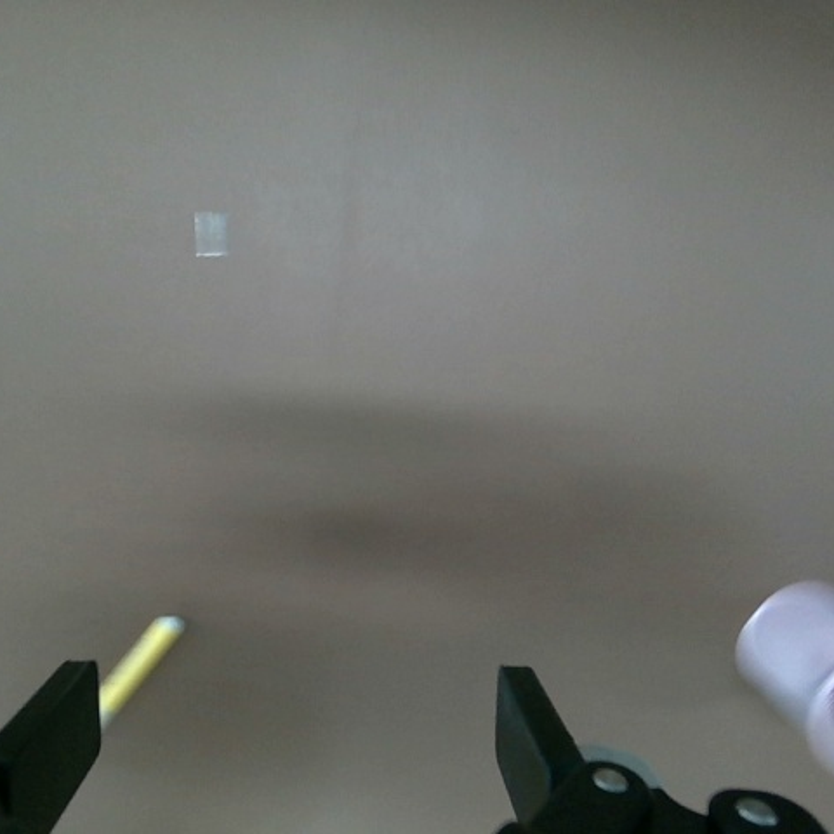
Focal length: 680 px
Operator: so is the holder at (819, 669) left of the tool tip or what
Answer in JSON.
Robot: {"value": false}
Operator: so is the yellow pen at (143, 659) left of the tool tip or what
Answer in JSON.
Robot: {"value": true}
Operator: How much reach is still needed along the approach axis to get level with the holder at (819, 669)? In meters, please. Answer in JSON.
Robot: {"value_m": 0.269}
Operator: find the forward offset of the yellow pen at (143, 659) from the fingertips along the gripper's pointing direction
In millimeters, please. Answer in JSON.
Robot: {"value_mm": 358}
